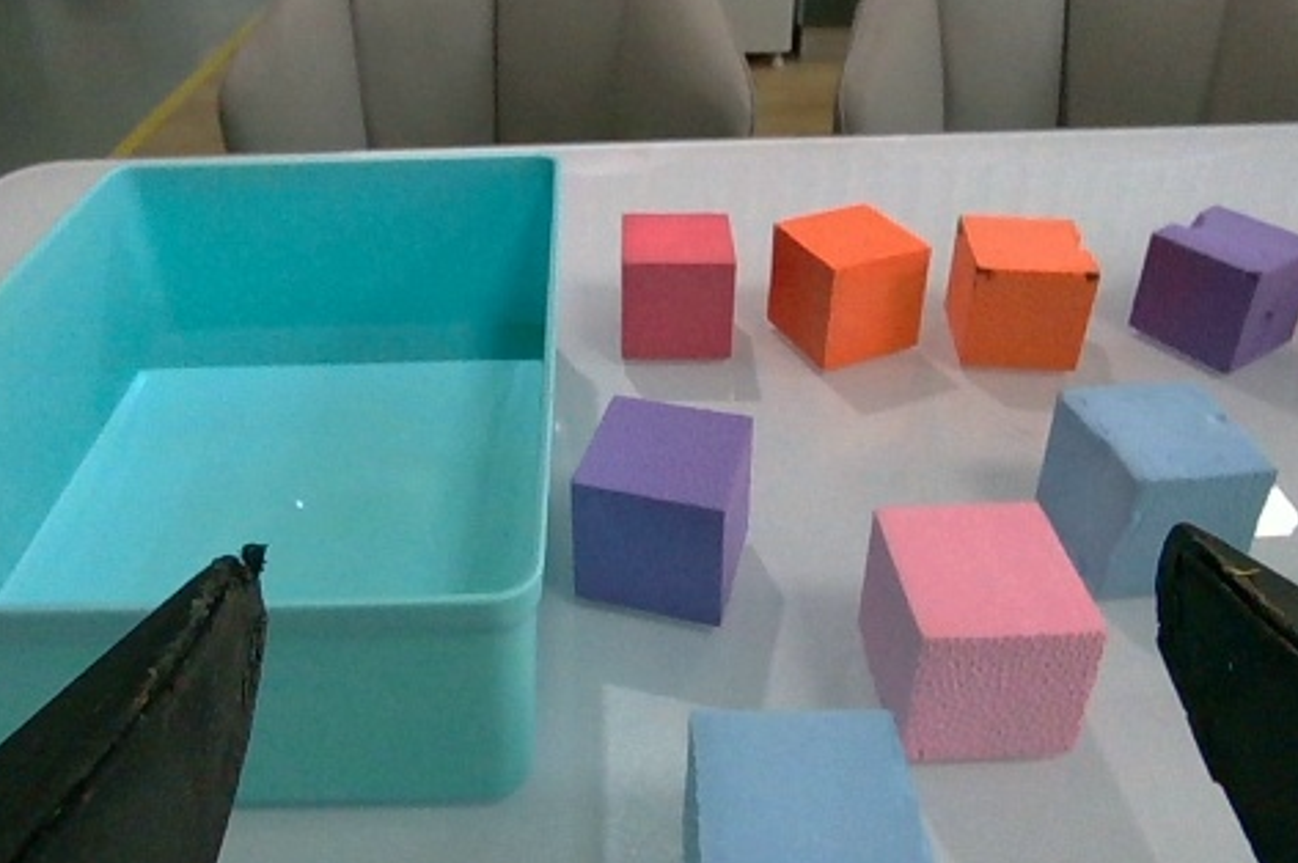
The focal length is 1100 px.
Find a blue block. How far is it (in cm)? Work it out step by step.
Pixel: (809, 853)
Endpoints: (686, 830), (922, 830)
Apparent size = 922 − 686 = 236 px
Real size ≈ 6.2 cm
Depth = focal length × real size / apparent size = 1100 × 6.2 / 236 = 28.9 cm
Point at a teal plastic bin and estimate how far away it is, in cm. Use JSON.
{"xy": [295, 358], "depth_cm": 60.3}
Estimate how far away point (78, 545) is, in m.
0.479
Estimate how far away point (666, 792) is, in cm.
36.9
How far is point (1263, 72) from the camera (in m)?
0.963
